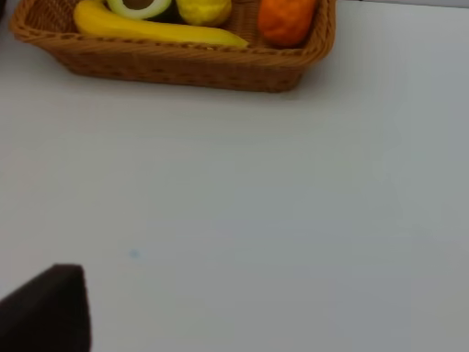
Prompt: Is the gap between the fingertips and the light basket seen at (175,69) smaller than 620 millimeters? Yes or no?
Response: Yes

